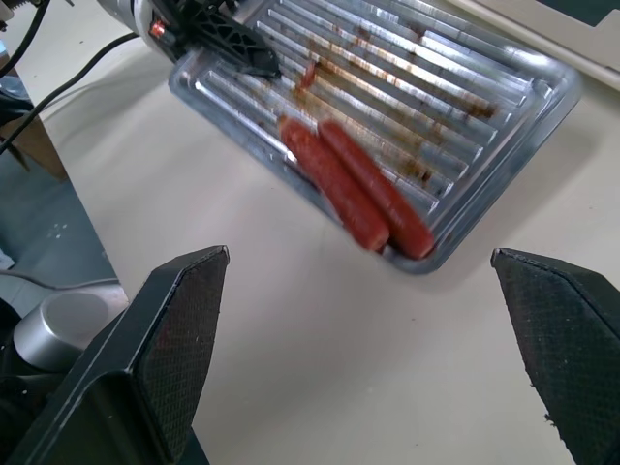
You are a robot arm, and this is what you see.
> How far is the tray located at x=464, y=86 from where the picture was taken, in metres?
Close to 0.24 m.
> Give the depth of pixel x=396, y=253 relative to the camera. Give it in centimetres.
21 cm or so.
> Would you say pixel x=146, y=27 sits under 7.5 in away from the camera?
No
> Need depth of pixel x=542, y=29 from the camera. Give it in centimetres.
About 22 cm from the camera.
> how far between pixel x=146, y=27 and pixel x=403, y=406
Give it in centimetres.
Close to 30 cm.
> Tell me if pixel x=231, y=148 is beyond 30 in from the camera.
No
